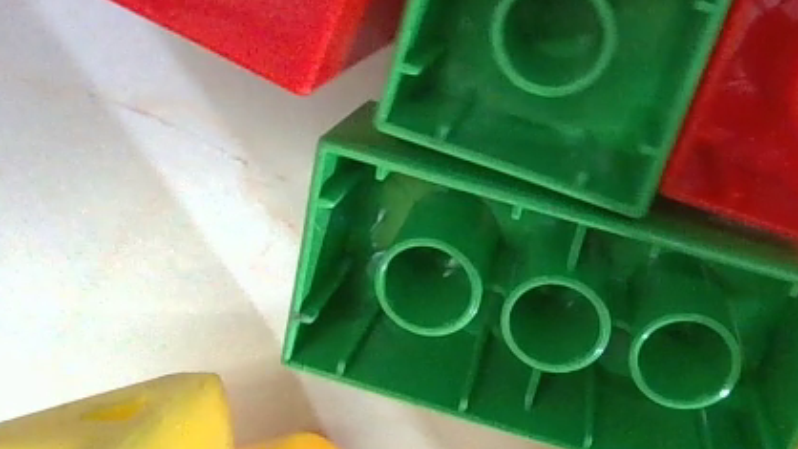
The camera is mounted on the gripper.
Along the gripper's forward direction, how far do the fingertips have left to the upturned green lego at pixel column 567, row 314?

6 millimetres

